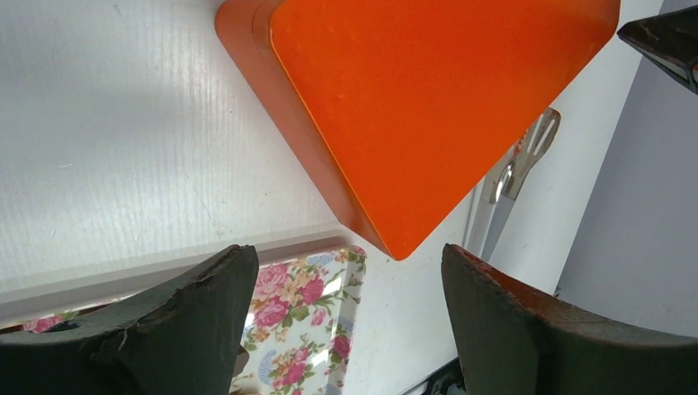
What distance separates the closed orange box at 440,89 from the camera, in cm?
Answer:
24.8 centimetres
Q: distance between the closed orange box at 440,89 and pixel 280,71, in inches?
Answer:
4.4 inches
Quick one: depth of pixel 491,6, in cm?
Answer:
24.8 centimetres
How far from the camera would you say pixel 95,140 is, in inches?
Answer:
8.0 inches
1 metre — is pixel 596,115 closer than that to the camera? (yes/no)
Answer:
Yes
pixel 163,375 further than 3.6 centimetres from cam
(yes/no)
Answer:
Yes
